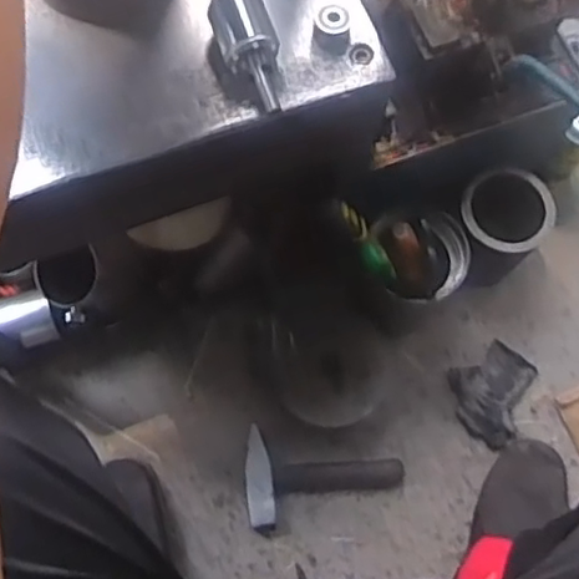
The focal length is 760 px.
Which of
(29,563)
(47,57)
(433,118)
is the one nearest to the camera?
(29,563)

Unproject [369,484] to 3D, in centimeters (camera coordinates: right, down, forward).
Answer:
(9.7, 23.8, 96.1)

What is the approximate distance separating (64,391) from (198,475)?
0.199 m

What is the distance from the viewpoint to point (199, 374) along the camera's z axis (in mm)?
989

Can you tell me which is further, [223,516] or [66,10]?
[223,516]

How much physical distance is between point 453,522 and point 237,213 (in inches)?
17.90

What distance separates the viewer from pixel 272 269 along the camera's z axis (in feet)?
3.075

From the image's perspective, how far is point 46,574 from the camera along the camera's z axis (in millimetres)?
507

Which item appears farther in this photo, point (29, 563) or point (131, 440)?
point (131, 440)

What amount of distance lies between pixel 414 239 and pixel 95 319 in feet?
1.311

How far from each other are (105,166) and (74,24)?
0.442ft

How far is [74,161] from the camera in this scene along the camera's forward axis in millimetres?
590

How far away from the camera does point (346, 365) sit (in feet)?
3.064

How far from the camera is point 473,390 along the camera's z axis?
0.984 metres

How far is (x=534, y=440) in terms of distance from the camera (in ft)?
3.142

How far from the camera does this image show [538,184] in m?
0.920

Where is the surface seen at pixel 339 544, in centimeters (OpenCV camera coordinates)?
(5.9, 30.4, 94.2)

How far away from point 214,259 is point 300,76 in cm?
37.8

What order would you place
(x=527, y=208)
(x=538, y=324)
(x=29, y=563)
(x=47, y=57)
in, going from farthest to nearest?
1. (x=538, y=324)
2. (x=527, y=208)
3. (x=47, y=57)
4. (x=29, y=563)

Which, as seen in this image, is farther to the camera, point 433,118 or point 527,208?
point 527,208

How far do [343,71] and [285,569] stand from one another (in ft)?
1.952

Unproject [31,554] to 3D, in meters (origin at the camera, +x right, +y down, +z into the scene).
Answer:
(-0.166, 0.169, 0.501)

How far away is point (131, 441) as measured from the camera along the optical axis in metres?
0.954
